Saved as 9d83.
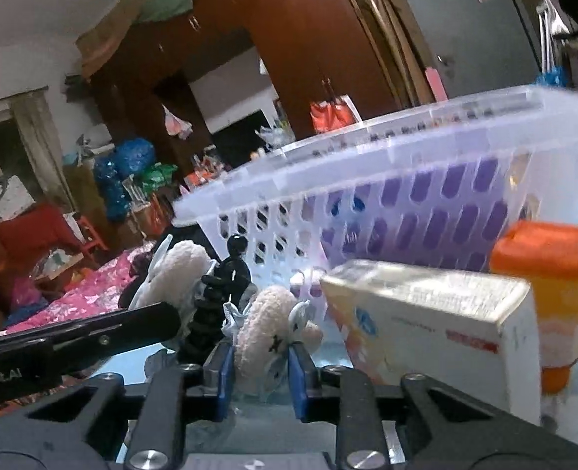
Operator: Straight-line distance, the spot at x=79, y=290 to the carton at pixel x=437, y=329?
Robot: 2.08 metres
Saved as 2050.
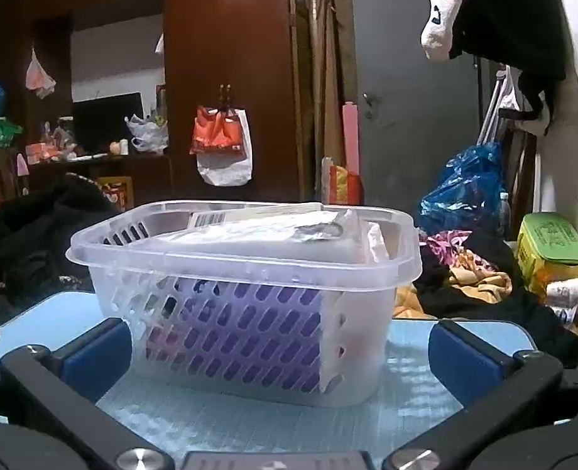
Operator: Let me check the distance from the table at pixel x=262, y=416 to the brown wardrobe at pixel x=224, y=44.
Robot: 2.49 metres
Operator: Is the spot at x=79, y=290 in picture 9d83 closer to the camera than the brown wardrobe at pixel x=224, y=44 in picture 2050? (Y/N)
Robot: Y
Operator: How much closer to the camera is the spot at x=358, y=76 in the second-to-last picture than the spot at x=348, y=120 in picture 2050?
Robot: 0.55 metres
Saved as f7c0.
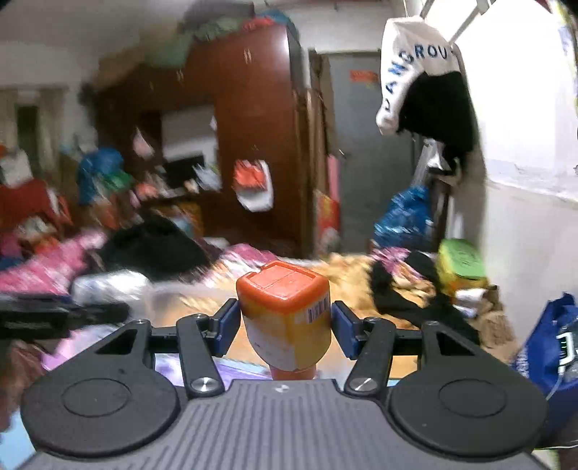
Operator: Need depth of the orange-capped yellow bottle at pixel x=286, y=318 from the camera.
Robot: 0.12 metres
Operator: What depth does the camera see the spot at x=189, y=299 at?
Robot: 0.35 metres
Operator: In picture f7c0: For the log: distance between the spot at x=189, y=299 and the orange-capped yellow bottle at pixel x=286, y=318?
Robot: 0.27 metres
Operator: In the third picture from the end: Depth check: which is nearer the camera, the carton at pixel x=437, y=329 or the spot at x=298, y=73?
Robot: The carton at pixel x=437, y=329
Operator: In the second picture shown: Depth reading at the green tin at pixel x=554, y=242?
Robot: 1.13 metres
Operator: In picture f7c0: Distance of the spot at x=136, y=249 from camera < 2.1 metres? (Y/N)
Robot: Y
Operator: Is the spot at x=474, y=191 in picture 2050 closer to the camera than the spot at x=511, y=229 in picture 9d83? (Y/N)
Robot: N
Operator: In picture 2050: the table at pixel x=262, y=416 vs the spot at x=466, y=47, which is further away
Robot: The spot at x=466, y=47
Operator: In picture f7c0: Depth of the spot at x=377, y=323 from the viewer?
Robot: 0.10 metres
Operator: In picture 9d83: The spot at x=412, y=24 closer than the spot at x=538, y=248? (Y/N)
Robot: N
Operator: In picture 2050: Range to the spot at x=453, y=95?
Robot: 2.63 metres
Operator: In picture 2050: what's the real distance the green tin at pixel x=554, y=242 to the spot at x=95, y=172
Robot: 2.72 metres
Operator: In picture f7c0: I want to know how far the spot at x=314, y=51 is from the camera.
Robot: 2.38 metres
